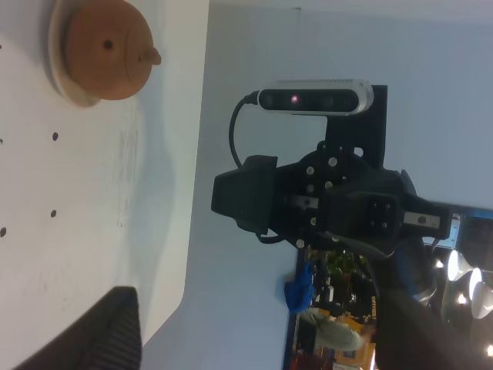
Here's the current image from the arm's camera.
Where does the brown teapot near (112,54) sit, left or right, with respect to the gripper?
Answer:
Left
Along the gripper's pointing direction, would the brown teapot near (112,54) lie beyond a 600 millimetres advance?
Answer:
No
